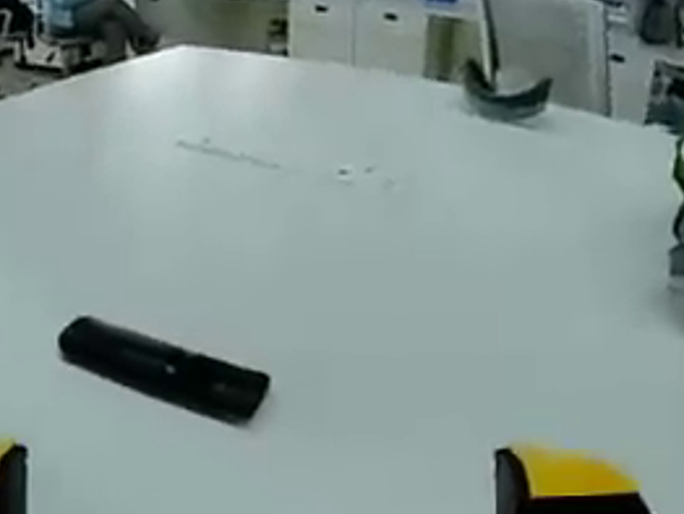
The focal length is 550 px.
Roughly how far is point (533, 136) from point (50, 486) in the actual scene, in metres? Around 0.83 metres
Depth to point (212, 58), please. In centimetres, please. Around 119 centimetres
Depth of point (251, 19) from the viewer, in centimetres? Around 302 centimetres
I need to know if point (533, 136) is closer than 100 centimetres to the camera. Yes
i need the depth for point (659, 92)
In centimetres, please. Around 243 centimetres
